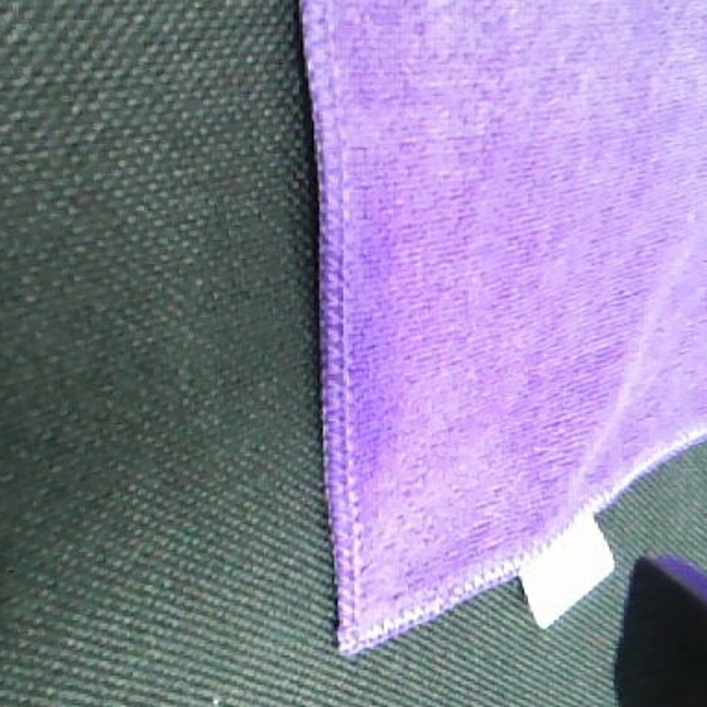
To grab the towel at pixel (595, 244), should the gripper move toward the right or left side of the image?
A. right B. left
A
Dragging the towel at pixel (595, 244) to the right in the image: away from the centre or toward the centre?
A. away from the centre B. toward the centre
A
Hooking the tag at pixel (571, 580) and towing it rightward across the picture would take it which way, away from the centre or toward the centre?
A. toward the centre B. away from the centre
B
